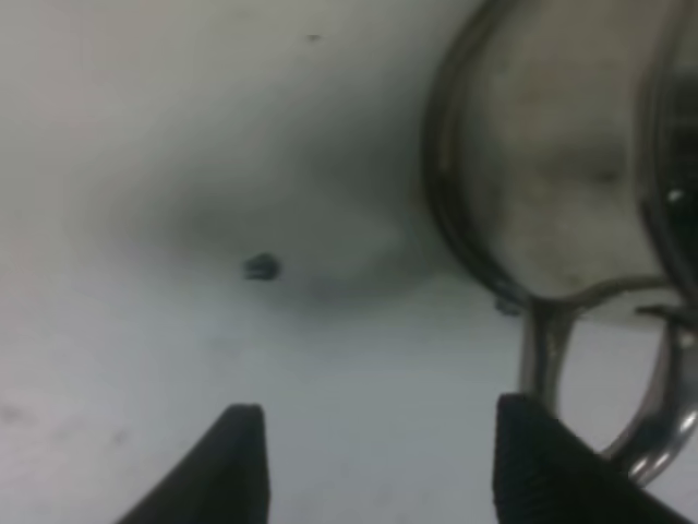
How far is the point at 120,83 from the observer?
0.545ft

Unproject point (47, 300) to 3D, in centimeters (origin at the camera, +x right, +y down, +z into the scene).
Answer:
(-7.7, 0.9, 16.9)

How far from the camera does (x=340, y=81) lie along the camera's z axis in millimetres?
174

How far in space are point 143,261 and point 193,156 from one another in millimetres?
30

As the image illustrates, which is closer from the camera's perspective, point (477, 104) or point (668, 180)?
point (668, 180)

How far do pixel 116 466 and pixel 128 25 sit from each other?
11.2cm

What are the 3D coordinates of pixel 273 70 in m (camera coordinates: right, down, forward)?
(-0.020, -0.050, 0.171)

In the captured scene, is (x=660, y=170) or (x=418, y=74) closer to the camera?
(x=660, y=170)

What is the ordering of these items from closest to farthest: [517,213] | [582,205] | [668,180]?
1. [668,180]
2. [582,205]
3. [517,213]

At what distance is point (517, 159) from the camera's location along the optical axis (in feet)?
0.476

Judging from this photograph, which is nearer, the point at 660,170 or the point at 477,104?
the point at 660,170

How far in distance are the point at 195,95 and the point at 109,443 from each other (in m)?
0.093

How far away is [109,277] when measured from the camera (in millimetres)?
170

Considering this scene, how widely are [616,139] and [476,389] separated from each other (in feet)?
0.310

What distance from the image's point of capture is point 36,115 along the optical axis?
0.538 ft

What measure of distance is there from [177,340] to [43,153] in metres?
0.057

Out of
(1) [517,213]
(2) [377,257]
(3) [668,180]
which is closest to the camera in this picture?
(3) [668,180]

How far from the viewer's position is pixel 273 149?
173 millimetres

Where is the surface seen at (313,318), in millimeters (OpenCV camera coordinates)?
(-10, 15, 180)

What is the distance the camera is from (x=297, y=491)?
0.184 m

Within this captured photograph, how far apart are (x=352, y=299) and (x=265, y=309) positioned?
0.024m

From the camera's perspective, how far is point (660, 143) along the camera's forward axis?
10.4 cm

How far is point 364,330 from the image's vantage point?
18.2cm
